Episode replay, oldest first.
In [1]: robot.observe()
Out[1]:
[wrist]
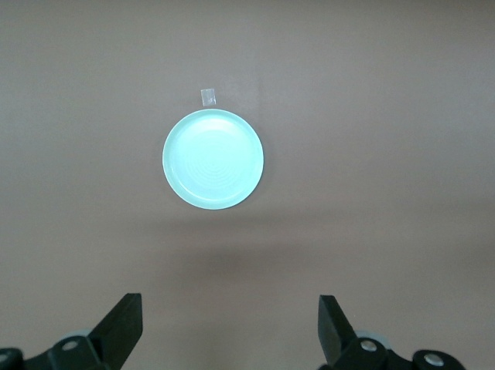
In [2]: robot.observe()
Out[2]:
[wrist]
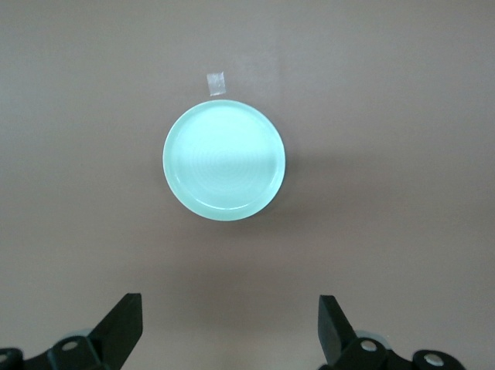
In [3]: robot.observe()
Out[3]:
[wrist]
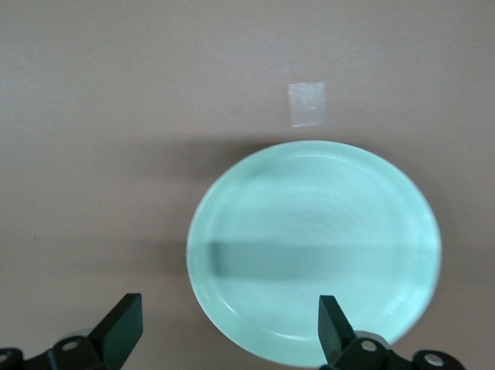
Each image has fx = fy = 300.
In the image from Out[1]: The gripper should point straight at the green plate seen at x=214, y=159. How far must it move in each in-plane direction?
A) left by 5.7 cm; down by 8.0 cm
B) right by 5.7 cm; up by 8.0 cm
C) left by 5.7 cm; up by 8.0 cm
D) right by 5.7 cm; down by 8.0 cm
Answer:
C)
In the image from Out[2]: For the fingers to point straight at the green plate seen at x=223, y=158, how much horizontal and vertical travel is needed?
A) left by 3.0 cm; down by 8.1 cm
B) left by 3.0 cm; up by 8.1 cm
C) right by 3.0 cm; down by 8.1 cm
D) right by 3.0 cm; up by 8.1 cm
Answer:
B)
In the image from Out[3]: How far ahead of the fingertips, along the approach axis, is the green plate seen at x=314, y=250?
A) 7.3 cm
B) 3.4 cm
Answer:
A)
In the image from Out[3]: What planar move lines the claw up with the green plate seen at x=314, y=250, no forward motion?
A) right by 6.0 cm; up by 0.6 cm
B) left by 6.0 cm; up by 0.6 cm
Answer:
A)
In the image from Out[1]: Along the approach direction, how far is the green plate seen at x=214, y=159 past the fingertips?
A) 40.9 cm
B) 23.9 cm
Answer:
A)
